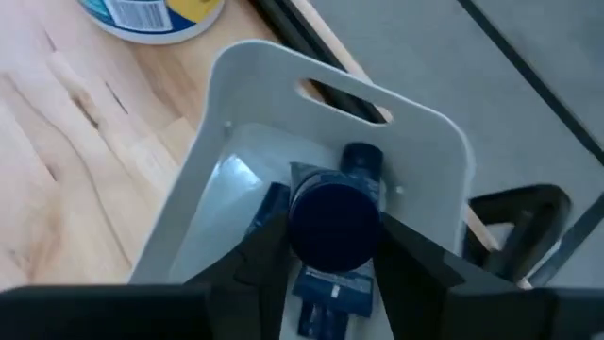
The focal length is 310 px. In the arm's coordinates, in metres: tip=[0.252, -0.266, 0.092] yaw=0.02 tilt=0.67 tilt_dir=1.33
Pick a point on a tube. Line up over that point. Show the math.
Tube: pixel (335, 226)
Where the gripper would land: (332, 223)
Gap right in the image ≈ -0.006 m
Gap up in the image ≈ -0.003 m
Image right, in the arm's axes = (cos(yaw), sin(yaw)) = (cos(0.02), sin(0.02)) = (1.000, 0.020)
Image up, in the arm's axes = (-sin(yaw), cos(yaw)) = (-0.020, 1.000)
Move = gap right · image right + gap up · image up = -0.006 · (1.000, 0.020) + (-0.003) · (-0.020, 1.000) = (-0.006, -0.003) m
Goal = tip + move = (0.252, -0.266) + (-0.006, -0.003) = (0.246, -0.269) m
Distance to move = √((-0.006)² + (-0.003)²) = 0.007 m
Lined up already (within 0.02 m)? 0.007 < 0.02, so yes
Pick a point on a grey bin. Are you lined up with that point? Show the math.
Grey bin: pixel (283, 94)
Where the gripper would land: (332, 223)
Gap right in the image ≈ -0.010 m
Gap up in the image ≈ 0.082 m
Image right, in the arm's axes = (cos(yaw), sin(yaw)) = (cos(0.02), sin(0.02)) = (1.000, 0.020)
Image up, in the arm's axes = (-sin(yaw), cos(yaw)) = (-0.020, 1.000)
Move = gap right · image right + gap up · image up = -0.010 · (1.000, 0.020) + 0.082 · (-0.020, 1.000) = (-0.012, 0.082) m
Goal = tip + move = (0.252, -0.266) + (-0.012, 0.082) = (0.240, -0.184) m
Distance to move = √((-0.012)² + 0.082²) = 0.083 m
Lined up (within 0.02 m)? 0.083 ≥ 0.02, so no
